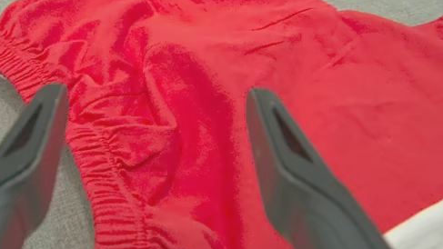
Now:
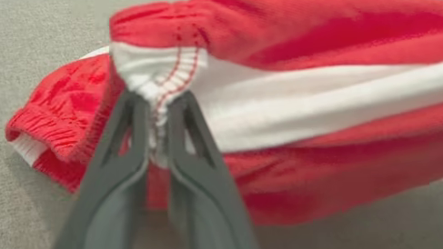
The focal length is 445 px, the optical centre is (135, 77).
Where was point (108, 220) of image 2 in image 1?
on the gripper
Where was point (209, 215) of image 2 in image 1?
on the gripper
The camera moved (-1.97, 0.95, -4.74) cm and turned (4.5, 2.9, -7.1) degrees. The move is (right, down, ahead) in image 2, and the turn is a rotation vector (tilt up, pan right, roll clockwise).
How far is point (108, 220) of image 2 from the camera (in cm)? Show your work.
Same point in image 1: it moves with the camera, so can't triangulate
Depth ≈ 6.9 cm
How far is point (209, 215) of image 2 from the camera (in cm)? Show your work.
Same point in image 1: it moves with the camera, so can't triangulate
Depth ≈ 6.9 cm
